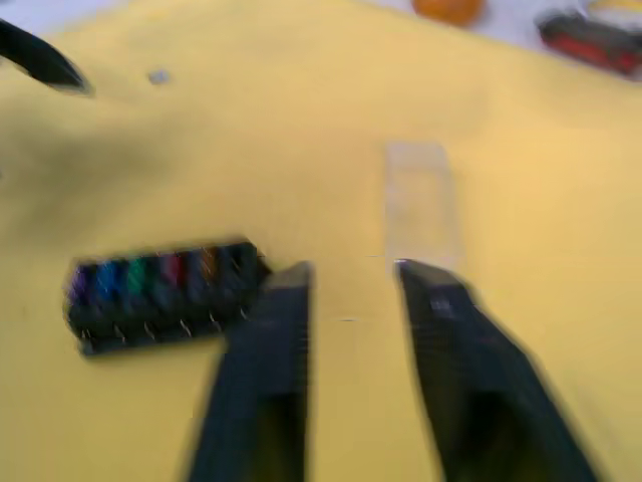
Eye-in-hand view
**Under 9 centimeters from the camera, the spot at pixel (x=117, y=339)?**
No

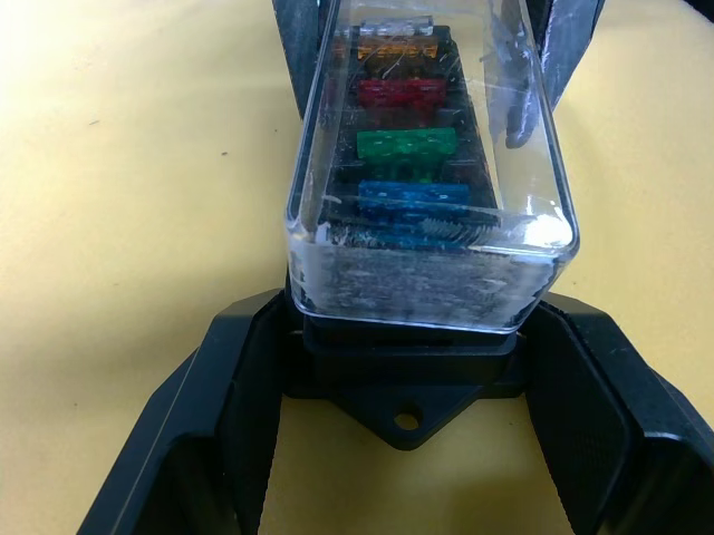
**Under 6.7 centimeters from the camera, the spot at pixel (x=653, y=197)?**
No

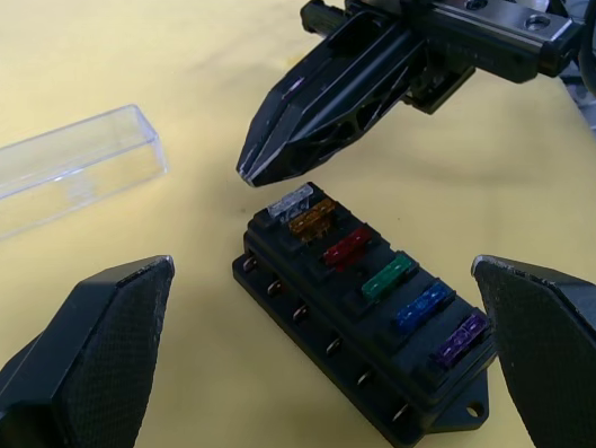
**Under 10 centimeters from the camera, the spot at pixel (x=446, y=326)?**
No

